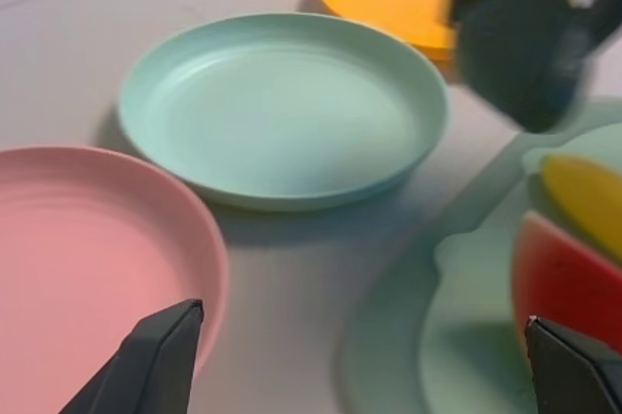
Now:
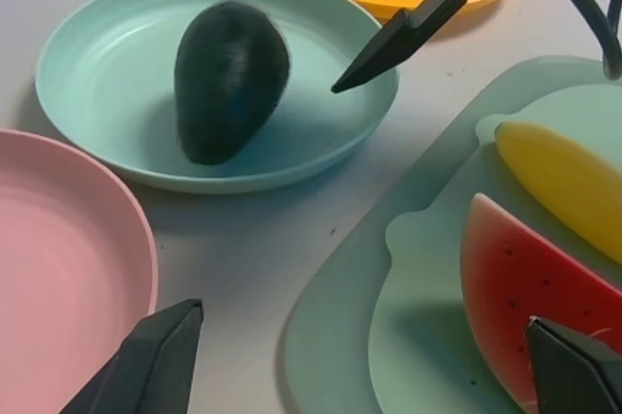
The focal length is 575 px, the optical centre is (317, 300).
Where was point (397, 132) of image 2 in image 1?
[445, 163]
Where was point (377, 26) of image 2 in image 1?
[430, 66]
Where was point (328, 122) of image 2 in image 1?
[382, 149]
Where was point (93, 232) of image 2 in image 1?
[165, 243]
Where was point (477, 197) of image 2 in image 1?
[526, 215]
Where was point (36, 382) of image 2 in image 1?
hidden
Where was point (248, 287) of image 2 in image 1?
[306, 298]
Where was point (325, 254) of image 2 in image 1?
[378, 270]
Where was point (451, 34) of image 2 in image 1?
hidden
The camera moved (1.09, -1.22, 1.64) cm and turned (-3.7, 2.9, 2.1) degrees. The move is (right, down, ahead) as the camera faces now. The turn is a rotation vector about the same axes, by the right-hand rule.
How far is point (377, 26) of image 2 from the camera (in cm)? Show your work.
Same point in image 1: (430, 66)
Lens distortion: small
With the camera's turn undone = (430, 66) rotated by (3.7, -2.9, -2.1) degrees = (393, 20)
Disparity in x = 393 − 377 = 16 px
Pixels from centre = 393 − 317 = 76 px
Depth = (focal length × move right − pixels from centre × move ahead) ÷ disparity = (575 × 1.09 − 76 × 1.64) ÷ 16 = (626.75 − 124.64) ÷ 16 = 502.11 ÷ 16 = 31.4 cm
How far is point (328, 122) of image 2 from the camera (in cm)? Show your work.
Same point in image 1: (382, 149)
Lens distortion: small
With the camera's turn undone = (382, 149) rotated by (3.7, -2.9, -2.1) degrees = (347, 108)
Disparity in x = 347 − 328 = 19 px
Pixels from centre = 347 − 317 = 30 px
Depth = (focal length × move right − pixels from centre × move ahead) ÷ disparity = (575 × 1.09 − 30 × 1.64) ÷ 19 = (626.75 − 49.2) ÷ 19 = 577.55 ÷ 19 = 30.4 cm
